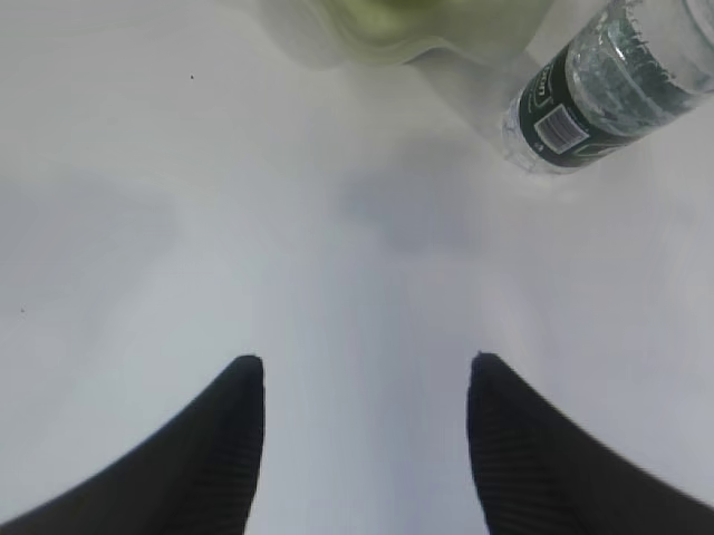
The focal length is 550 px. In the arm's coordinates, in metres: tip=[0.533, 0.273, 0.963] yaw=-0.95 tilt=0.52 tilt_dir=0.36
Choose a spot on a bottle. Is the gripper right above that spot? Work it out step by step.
Bottle: pixel (636, 69)
Where the gripper would land: (312, 348)
Gap right in the image ≈ 0.122 m
Gap up in the image ≈ 0.118 m
Image right, in the arm's axes = (cos(yaw), sin(yaw)) = (cos(-0.95), sin(-0.95)) = (0.582, -0.813)
Image up, in the arm's axes = (-sin(yaw), cos(yaw)) = (0.813, 0.582)
Move = gap right * image right + gap up * image up = 0.122 * (0.582, -0.813) + 0.118 * (0.813, 0.582) = (0.167, -0.031) m
Target = tip + move = (0.533, 0.273) + (0.167, -0.031) = (0.700, 0.242) m
Length of the move = sqrt(0.167^2 + (-0.031)^2) = 0.170 m
Lined up (within 0.02 m)? 0.170 >= 0.02, so no
